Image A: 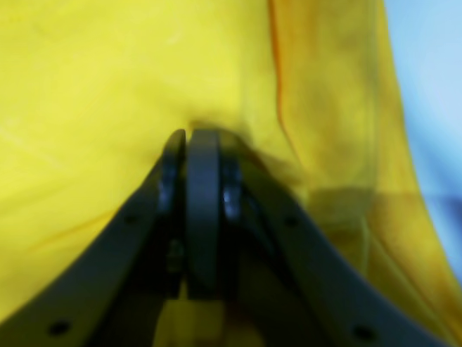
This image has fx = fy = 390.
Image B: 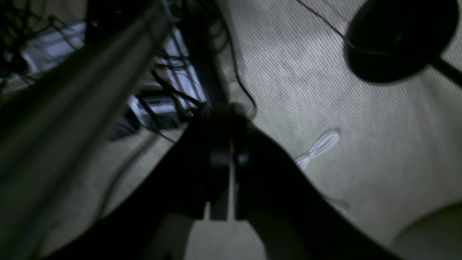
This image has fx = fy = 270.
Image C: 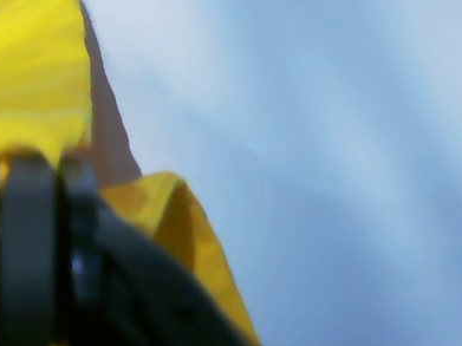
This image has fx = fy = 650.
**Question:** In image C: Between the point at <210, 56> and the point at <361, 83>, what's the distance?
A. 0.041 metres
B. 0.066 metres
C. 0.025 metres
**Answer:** A

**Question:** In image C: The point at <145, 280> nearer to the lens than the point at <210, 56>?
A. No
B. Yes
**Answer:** B

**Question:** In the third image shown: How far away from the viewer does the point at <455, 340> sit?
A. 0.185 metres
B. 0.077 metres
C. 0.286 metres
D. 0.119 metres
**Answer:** A

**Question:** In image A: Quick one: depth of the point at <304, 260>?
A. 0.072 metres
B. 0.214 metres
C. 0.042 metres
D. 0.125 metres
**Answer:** A

